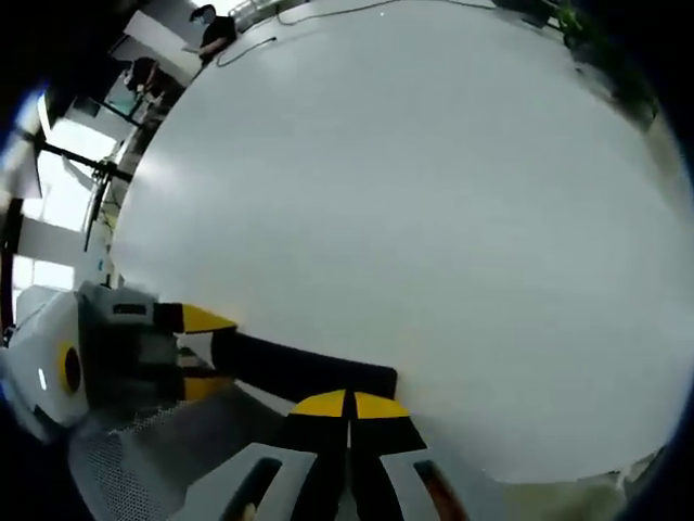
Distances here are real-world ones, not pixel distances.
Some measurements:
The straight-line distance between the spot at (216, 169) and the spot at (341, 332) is 24.2 centimeters.
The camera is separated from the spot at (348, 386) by 12.5 centimeters.
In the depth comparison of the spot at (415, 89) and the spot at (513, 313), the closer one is the spot at (513, 313).
